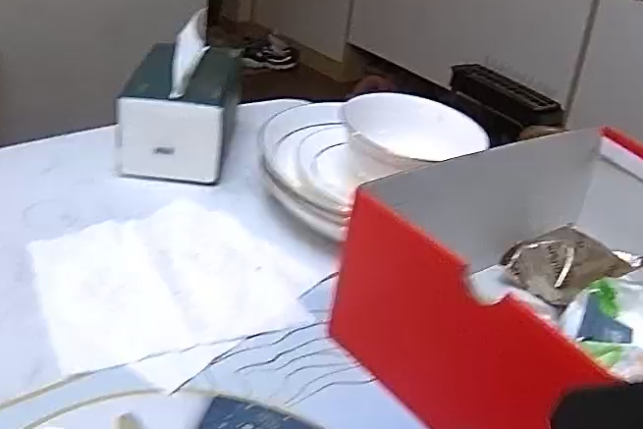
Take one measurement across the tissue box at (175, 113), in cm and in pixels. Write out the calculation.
Real size ≈ 13.7 cm
Opposite edges: (170, 181), (184, 23)
Size in pixels = √((184 − 170)² + (181 − 23)²) = 159 px
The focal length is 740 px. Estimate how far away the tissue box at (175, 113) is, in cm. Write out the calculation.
Depth = focal length × real size ÷ size in pixels = 740 × 13.7 ÷ 159 = 63.8 cm
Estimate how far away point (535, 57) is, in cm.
213.3
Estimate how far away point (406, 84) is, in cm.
269.4
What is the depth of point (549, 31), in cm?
206.4
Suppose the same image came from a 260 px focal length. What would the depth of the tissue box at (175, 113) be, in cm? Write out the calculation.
Depth = focal length × real size ÷ size in pixels = 260 × 13.7 ÷ 159 = 22.4 cm
